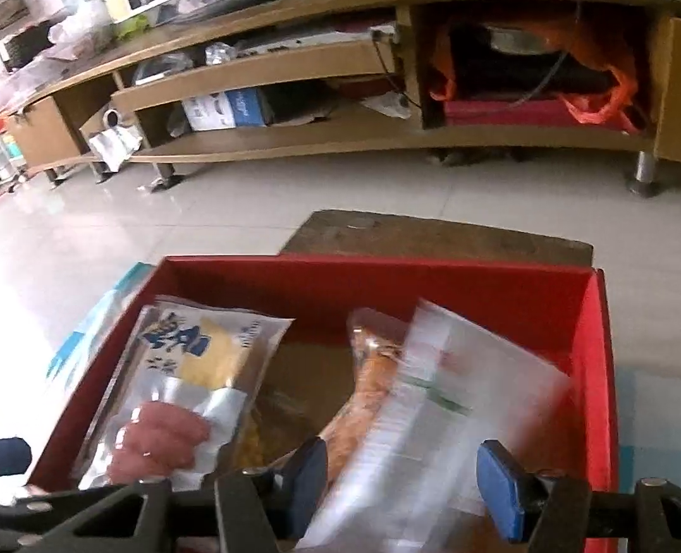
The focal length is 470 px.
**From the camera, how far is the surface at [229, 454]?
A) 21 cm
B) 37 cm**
A

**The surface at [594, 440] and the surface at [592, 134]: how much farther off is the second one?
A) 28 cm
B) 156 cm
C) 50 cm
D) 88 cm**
C

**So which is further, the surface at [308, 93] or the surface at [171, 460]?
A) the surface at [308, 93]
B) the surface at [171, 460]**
A

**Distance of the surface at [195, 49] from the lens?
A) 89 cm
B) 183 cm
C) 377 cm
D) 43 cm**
A

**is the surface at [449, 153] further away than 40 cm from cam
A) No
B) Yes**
B

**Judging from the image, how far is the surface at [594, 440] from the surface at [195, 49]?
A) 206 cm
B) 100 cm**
B

